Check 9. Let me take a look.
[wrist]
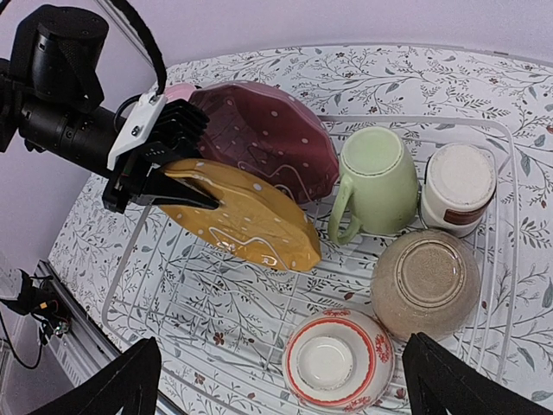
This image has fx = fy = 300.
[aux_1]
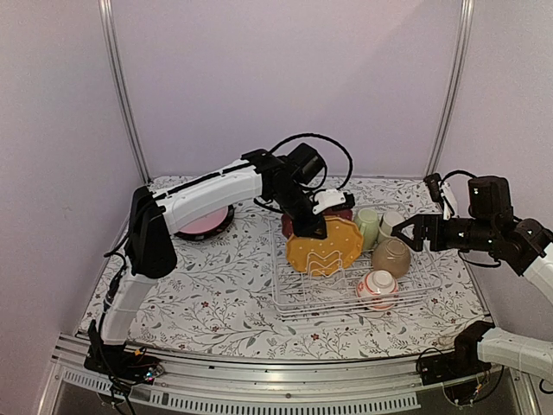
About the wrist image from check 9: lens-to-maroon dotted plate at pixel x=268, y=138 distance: 31.8 cm
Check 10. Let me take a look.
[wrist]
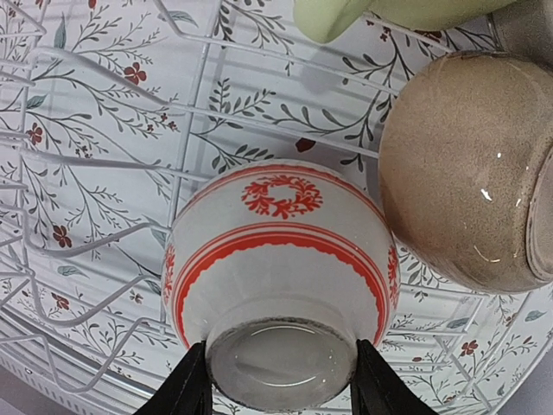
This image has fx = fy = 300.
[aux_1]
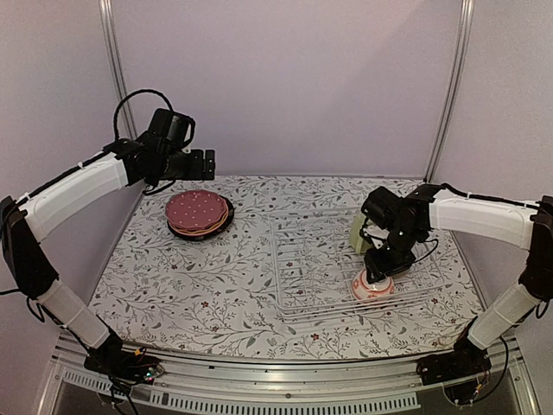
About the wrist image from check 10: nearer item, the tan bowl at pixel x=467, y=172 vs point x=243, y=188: the tan bowl at pixel x=467, y=172
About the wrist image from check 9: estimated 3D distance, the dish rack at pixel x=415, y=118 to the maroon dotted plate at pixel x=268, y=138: 23.2 cm
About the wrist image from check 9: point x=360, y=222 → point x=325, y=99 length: 27.4 cm
